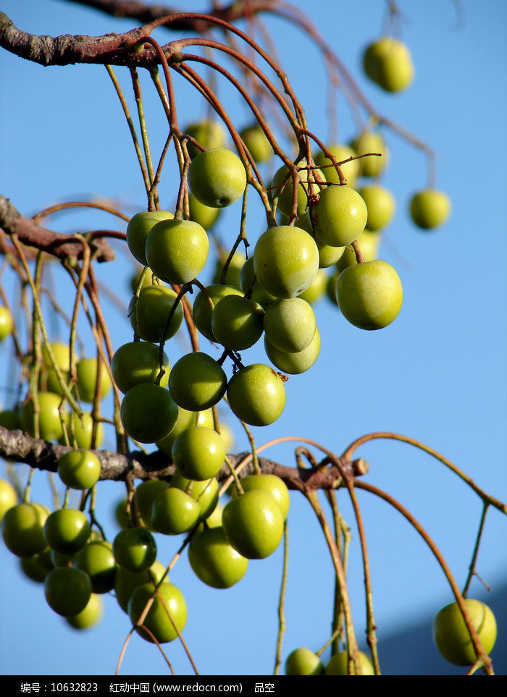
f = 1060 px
Question: Say which is nearer to the lens: the spot at pixel column 130, row 552 or the spot at pixel column 160, row 247.
Answer: the spot at pixel column 160, row 247

Question: If I'm looking through this camera, how far away is the green fruit located at column 285, row 260?
Answer: 23.4 cm

Question: Find the depth of the spot at pixel column 272, row 396.
Answer: 24.9 cm

Question: Tell me the distance between the camera and the spot at pixel column 185, row 455.
Answer: 27.5 cm

